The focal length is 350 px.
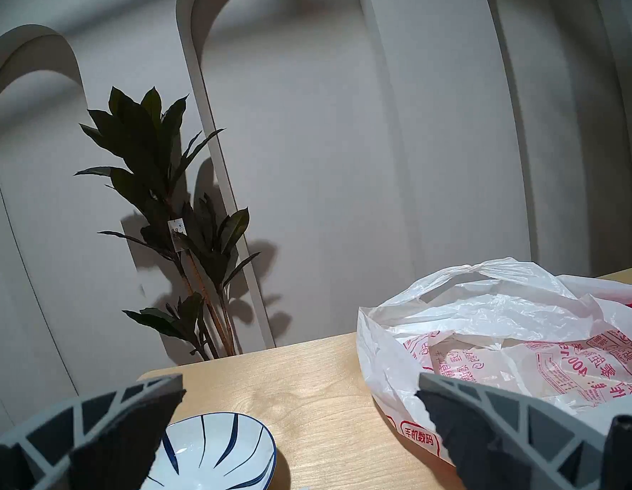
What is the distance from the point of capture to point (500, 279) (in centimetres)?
47.8

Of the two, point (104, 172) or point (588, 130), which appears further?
point (588, 130)

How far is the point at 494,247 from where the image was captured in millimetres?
1542

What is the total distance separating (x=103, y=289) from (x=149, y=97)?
1.133 metres

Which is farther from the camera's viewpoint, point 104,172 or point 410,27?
point 410,27

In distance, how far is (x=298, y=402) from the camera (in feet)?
1.490

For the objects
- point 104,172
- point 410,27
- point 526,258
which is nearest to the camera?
point 104,172

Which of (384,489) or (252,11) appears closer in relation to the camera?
(384,489)

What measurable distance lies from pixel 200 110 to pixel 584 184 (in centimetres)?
191.7

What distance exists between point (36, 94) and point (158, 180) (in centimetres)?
105.0

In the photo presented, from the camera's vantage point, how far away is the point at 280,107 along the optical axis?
163.9 centimetres

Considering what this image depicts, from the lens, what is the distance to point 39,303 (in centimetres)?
178.5

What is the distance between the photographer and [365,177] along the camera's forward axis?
66.30 inches

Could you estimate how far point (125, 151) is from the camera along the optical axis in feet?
3.865

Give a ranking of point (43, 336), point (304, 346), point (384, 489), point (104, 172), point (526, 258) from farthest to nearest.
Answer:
point (43, 336) > point (526, 258) > point (104, 172) > point (304, 346) > point (384, 489)

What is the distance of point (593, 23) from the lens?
1.546m

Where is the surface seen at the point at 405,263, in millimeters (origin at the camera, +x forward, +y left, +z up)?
(1748, -455, -85)

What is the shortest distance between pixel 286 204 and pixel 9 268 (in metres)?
1.561

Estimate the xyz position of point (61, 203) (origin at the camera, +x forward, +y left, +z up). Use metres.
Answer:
(1.684, 1.328, 0.237)

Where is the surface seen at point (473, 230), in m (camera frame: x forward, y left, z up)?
(1.533, -0.702, 0.075)

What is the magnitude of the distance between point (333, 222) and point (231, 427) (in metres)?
1.388

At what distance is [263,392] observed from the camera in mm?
500

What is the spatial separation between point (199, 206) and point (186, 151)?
23.3 centimetres
